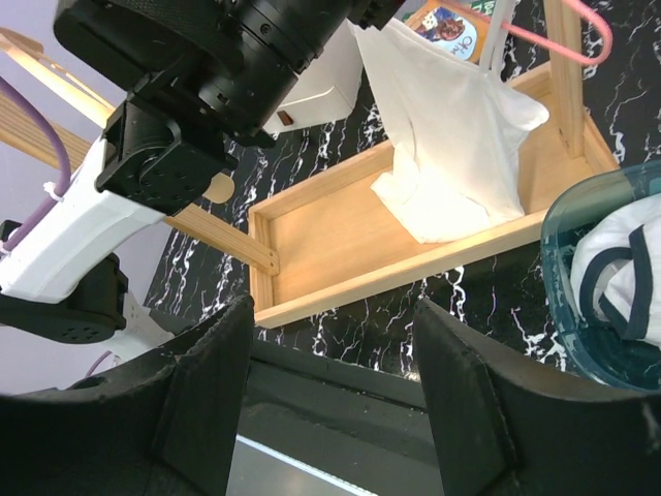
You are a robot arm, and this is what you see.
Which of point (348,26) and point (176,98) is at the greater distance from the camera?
Point (348,26), I'd say.
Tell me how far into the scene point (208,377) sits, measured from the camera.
Maybe 9.8 cm.
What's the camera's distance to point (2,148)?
It's 72.5 cm away.
